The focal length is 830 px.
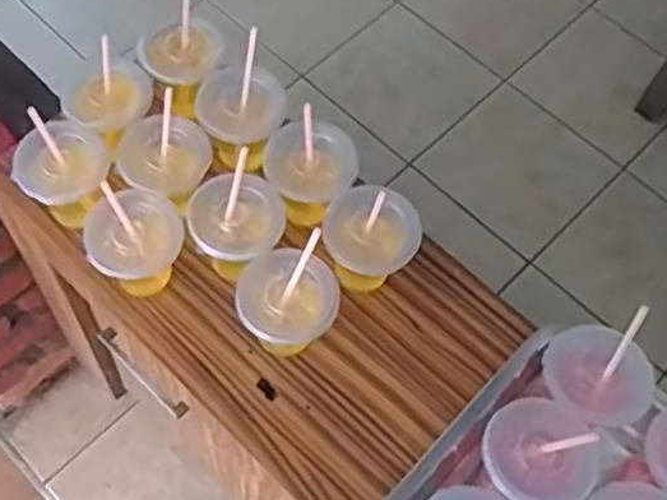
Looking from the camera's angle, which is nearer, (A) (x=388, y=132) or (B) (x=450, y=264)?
(B) (x=450, y=264)

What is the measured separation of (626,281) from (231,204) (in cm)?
99.3

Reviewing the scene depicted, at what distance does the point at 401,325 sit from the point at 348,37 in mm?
1071

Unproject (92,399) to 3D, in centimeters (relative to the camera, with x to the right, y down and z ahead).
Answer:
(-40.4, 25.1, 135.7)

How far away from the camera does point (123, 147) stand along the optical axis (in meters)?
0.807

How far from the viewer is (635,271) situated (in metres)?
1.553

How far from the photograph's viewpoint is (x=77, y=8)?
1843 mm

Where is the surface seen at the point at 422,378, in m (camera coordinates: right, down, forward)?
(0.086, 0.125, 0.817)

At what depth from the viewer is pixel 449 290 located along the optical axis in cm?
85.5

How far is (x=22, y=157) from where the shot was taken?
30.84 inches

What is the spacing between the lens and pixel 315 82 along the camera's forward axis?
169.6 centimetres

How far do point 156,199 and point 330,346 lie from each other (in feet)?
0.741

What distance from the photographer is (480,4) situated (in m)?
1.815

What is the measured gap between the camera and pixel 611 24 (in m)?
1.785

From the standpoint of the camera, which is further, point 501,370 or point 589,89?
point 589,89

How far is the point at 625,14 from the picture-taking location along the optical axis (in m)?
1.792

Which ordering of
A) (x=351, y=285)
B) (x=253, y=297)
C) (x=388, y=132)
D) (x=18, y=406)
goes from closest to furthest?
(x=253, y=297), (x=351, y=285), (x=18, y=406), (x=388, y=132)

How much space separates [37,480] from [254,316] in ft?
2.557

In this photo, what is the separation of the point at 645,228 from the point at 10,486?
1238 millimetres

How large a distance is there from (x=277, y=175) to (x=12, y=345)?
0.590 m

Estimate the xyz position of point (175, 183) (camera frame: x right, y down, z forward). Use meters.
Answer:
(-0.154, -0.065, 0.794)

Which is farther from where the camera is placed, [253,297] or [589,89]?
[589,89]

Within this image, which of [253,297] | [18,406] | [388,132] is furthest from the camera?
[388,132]
